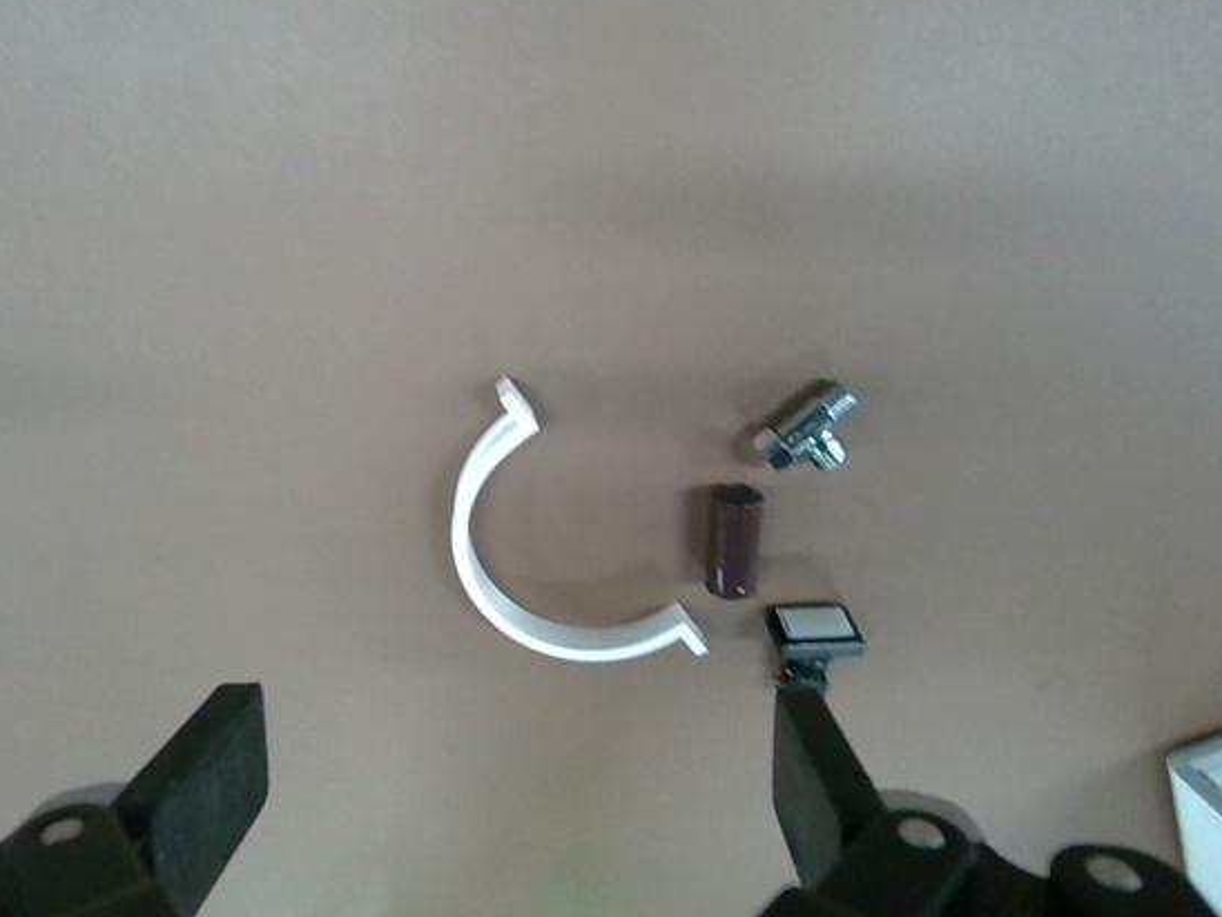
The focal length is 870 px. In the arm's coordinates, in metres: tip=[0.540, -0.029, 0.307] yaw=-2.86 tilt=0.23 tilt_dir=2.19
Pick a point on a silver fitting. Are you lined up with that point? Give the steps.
Silver fitting: at (801, 433)
Going straight down, the gripper lands at: (509, 352)
Offset right in the picture ≈ 0.156 m
Offset up in the picture ≈ -0.046 m
Picture right, in the arm's axes = (cos(yaw), sin(yaw)) = (cos(-2.86), sin(-2.86)) = (-0.961, -0.278)
Picture up, in the arm's axes = (-sin(yaw), cos(yaw)) = (0.278, -0.961)
Move = offset right × picture right + offset up × picture up = 0.156 × (-0.961, -0.278) + (-0.046) × (0.278, -0.961) = (-0.163, 0.001) m
New position = tip + move = (0.540, -0.029) + (-0.163, 0.001) = (0.377, -0.028) m
Distance to move = √((-0.163)² + 0.001²) = 0.163 m
Lined up (within 0.02 m)? 0.163 ≥ 0.02, so no
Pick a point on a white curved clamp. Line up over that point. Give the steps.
White curved clamp: at (663, 628)
Going straight down, the gripper lands at: (509, 352)
Offset right in the picture ≈ 0.084 m
Offset up in the picture ≈ -0.166 m
Picture right, in the arm's axes = (cos(yaw), sin(yaw)) = (cos(-2.86), sin(-2.86)) = (-0.961, -0.278)
Picture up, in the arm's axes = (-sin(yaw), cos(yaw)) = (0.278, -0.961)
Move = offset right × picture right + offset up × picture up = 0.084 × (-0.961, -0.278) + (-0.166) × (0.278, -0.961) = (-0.127, 0.136) m
New position = tip + move = (0.540, -0.029) + (-0.127, 0.136) = (0.413, 0.107) m
Distance to move = √((-0.127)² + 0.136²) = 0.186 m
Lined up before the move (within 0.02 m)? 0.186 ≥ 0.02, so no
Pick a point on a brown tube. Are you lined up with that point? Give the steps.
Brown tube: at (736, 505)
Going straight down, the gripper lands at: (509, 352)
Offset right in the picture ≈ 0.121 m
Offset up in the picture ≈ -0.084 m
Picture right, in the arm's axes = (cos(yaw), sin(yaw)) = (cos(-2.86), sin(-2.86)) = (-0.961, -0.278)
Picture up, in the arm's axes = (-sin(yaw), cos(yaw)) = (0.278, -0.961)
Move = offset right × picture right + offset up × picture up = 0.121 × (-0.961, -0.278) + (-0.084) × (0.278, -0.961) = (-0.140, 0.047) m
New position = tip + move = (0.540, -0.029) + (-0.140, 0.047) = (0.400, 0.018) m
Distance to move = √((-0.140)² + 0.047²) = 0.148 m
Lined up (within 0.02 m)? 0.148 ≥ 0.02, so no
